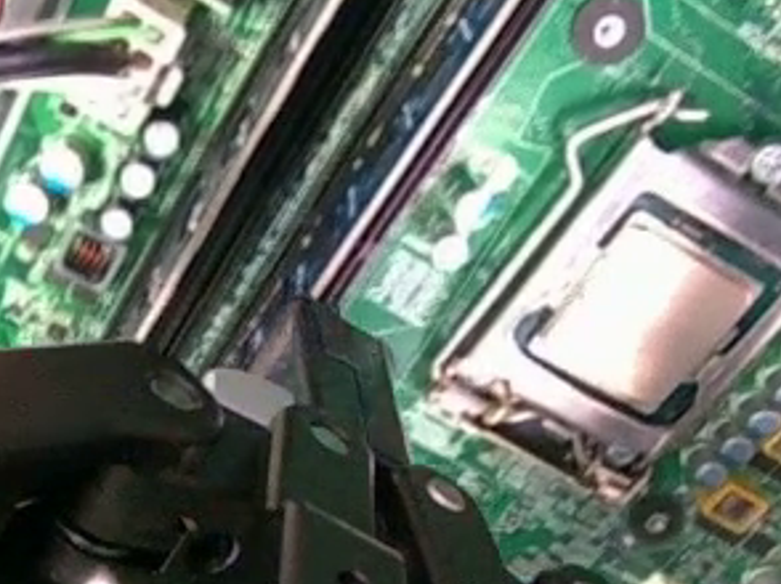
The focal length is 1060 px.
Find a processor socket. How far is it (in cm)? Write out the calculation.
Location: (630, 311)
Opposite edges: (512, 445), (748, 179)
Size in pixels = sqrt((748 - 512)^2 + (445 - 179)^2) = 356 px
Real size: about 6.6 cm
Depth = focal length * real size / size in pixels = 1060 * 6.6 / 356 = 19.7 cm
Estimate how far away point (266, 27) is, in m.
0.173
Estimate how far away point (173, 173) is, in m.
0.184
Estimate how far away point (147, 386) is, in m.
0.119
